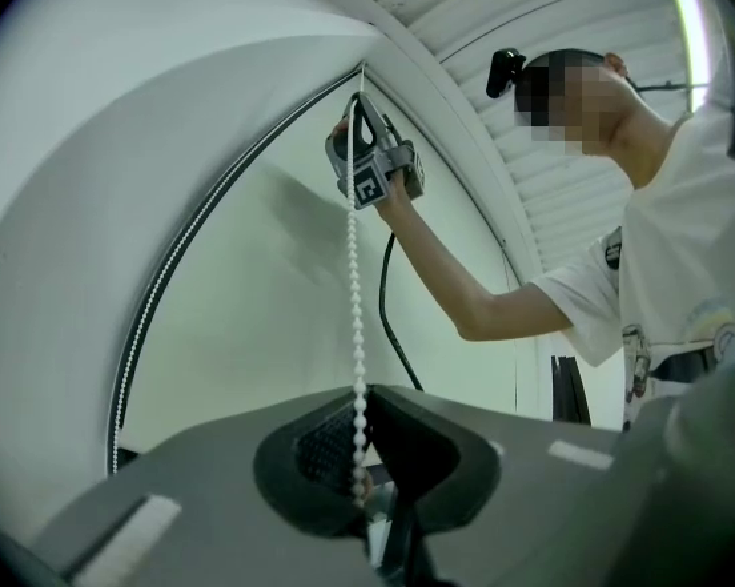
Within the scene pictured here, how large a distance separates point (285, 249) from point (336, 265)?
0.093 m

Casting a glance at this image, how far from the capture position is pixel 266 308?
26.0cm

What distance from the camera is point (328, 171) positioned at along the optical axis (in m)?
0.392

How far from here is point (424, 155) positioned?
0.830 m

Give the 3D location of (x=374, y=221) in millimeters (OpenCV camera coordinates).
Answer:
(16, -164, 443)

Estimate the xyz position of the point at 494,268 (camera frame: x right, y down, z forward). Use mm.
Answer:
(829, -165, 1177)

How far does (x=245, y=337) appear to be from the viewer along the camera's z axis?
9.17 inches

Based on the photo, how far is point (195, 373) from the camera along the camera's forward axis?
182 millimetres

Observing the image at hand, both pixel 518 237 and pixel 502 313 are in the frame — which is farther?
pixel 518 237

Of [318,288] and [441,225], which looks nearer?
[318,288]

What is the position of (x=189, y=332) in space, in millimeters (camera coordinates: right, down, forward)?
(-208, 45, 189)

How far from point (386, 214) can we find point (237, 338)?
280mm

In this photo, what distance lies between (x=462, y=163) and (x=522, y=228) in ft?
3.119

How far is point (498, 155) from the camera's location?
108.8cm

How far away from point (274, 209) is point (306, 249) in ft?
0.276

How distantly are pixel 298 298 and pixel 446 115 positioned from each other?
1213 millimetres

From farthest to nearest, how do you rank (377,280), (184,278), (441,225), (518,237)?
(518,237) > (441,225) > (377,280) > (184,278)

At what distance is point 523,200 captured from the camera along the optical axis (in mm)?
1367

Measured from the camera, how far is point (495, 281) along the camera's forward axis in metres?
1.127

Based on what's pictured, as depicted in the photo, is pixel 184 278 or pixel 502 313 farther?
pixel 502 313

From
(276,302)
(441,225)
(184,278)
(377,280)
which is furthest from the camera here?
(441,225)

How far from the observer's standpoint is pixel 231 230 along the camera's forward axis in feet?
0.800

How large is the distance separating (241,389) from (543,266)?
9.728 feet
